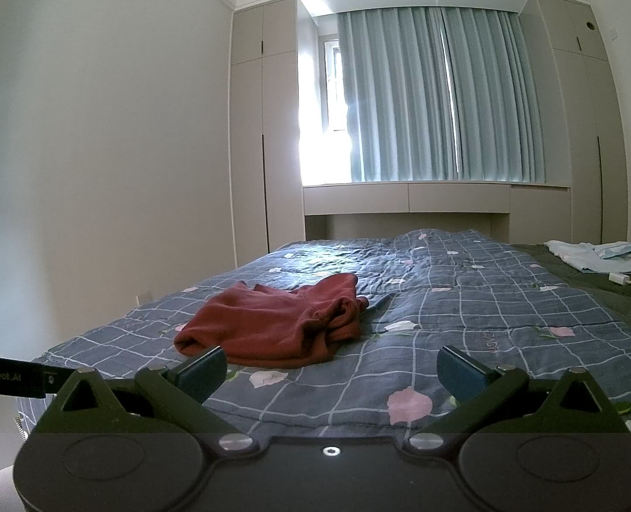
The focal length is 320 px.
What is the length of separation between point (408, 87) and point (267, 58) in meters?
1.107

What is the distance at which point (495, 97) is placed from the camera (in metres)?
2.058

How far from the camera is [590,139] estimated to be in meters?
1.516

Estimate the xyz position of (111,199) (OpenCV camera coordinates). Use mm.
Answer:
(-960, -270, 1298)

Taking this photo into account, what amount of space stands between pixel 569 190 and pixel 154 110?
102.19 inches

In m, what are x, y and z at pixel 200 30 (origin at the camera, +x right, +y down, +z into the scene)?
(-0.822, -1.579, 1.775)

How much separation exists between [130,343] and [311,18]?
2857mm

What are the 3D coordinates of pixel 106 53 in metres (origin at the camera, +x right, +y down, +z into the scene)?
(-1.033, -0.997, 1.115)

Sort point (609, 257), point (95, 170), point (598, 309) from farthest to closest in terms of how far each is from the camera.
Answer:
point (95, 170), point (609, 257), point (598, 309)

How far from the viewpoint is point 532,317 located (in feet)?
1.407

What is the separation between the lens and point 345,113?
2.446 meters

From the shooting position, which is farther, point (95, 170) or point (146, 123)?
point (146, 123)

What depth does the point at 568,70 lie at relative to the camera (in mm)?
1471

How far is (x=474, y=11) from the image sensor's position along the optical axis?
193.6 centimetres

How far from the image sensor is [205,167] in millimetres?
2016

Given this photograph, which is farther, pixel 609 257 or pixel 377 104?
pixel 377 104

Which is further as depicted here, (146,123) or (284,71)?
(284,71)

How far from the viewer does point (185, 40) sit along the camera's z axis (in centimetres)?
164.4

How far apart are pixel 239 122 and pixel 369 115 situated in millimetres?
1003

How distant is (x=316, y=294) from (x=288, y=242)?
1.732 meters

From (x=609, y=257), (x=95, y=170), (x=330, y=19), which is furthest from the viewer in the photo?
(x=330, y=19)

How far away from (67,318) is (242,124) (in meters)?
1.750

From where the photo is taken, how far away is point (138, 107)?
4.598 ft
